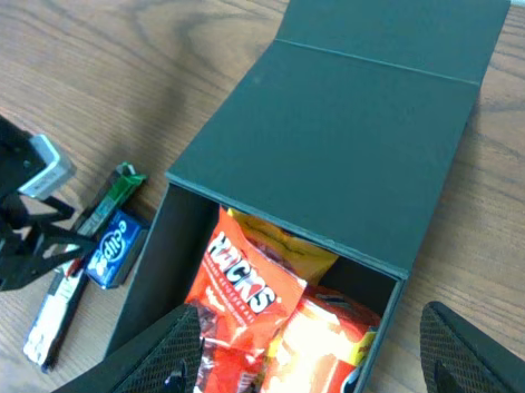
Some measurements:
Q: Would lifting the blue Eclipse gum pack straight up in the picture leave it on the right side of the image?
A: no
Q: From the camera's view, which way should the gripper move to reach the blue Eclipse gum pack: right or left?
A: left
